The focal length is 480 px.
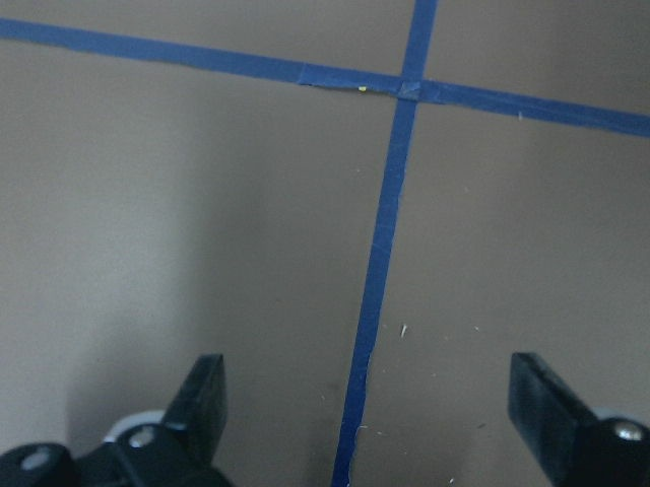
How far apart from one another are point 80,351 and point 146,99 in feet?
0.418

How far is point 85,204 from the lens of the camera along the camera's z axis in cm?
22.5

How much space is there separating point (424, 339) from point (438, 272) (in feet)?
0.112

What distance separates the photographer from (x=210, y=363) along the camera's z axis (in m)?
0.135

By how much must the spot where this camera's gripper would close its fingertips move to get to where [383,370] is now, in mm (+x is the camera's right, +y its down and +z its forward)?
(14, 25, 76)

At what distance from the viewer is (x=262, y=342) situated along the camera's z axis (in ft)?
0.766

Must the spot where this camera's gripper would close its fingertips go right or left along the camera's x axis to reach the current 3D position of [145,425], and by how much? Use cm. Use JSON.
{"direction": "left", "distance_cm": 5.2}

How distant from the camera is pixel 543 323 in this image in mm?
231

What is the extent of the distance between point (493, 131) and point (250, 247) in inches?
4.93

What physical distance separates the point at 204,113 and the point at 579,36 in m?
0.172

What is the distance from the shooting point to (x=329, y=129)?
0.219 m

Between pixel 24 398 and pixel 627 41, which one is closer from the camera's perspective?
pixel 627 41

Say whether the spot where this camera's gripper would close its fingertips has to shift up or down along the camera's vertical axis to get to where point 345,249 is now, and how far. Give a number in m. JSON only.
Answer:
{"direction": "up", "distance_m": 0.035}

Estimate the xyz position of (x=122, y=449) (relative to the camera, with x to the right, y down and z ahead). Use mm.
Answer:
(-42, 41, 94)

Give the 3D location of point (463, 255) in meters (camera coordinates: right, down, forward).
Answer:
(0.062, 0.006, 0.227)

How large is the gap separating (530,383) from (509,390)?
0.060 ft

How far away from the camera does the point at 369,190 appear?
8.76 inches

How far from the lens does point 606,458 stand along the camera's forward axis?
8.7cm

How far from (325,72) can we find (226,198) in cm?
7.3

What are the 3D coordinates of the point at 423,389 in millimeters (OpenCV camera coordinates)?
(45, 73, 237)

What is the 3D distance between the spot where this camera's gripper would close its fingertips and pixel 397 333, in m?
0.076

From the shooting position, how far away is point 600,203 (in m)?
0.223

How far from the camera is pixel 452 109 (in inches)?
8.53

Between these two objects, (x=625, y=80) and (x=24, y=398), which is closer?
(x=625, y=80)
